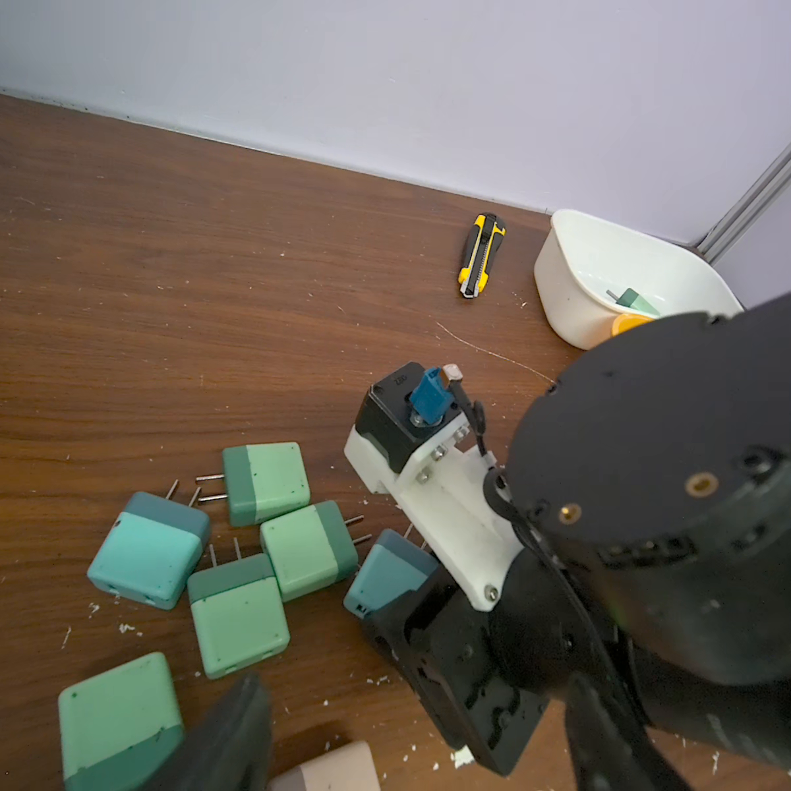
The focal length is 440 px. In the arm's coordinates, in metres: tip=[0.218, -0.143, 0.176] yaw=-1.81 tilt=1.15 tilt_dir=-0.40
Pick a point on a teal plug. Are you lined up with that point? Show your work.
Teal plug: at (266, 479)
Spot straight below the gripper: (299, 748)
Error right in the picture ≈ -0.040 m
Error up in the picture ≈ 0.119 m
Picture right, in the arm's axes = (cos(yaw), sin(yaw)) = (cos(-1.81), sin(-1.81)) = (-0.237, -0.972)
Picture up, in the arm's axes = (-sin(yaw), cos(yaw)) = (0.972, -0.237)
Move = error right × picture right + error up × picture up = -0.040 × (-0.237, -0.972) + 0.119 × (0.972, -0.237) = (0.125, 0.011) m
Target = tip + move = (0.218, -0.143) + (0.125, 0.011) = (0.343, -0.132) m
Distance to move = √(0.125² + 0.011²) = 0.125 m
Lined up (within 0.02 m)? 0.125 ≥ 0.02, so no
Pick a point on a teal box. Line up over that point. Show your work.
Teal box: at (398, 567)
Spot straight below the gripper: (299, 748)
Error right in the picture ≈ 0.041 m
Error up in the picture ≈ 0.079 m
Picture right, in the arm's axes = (cos(yaw), sin(yaw)) = (cos(-1.81), sin(-1.81)) = (-0.237, -0.972)
Picture up, in the arm's axes = (-sin(yaw), cos(yaw)) = (0.972, -0.237)
Move = error right × picture right + error up × picture up = 0.041 × (-0.237, -0.972) + 0.079 × (0.972, -0.237) = (0.067, -0.059) m
Target = tip + move = (0.218, -0.143) + (0.067, -0.059) = (0.285, -0.202) m
Distance to move = √(0.067² + (-0.059)²) = 0.089 m
Already lined up (within 0.02 m)? 0.089 ≥ 0.02, so no
